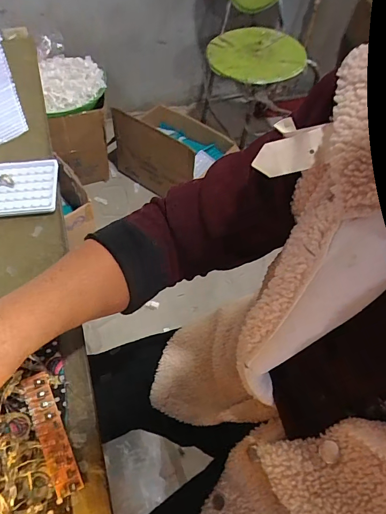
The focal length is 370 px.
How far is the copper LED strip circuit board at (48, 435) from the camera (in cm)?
32.1
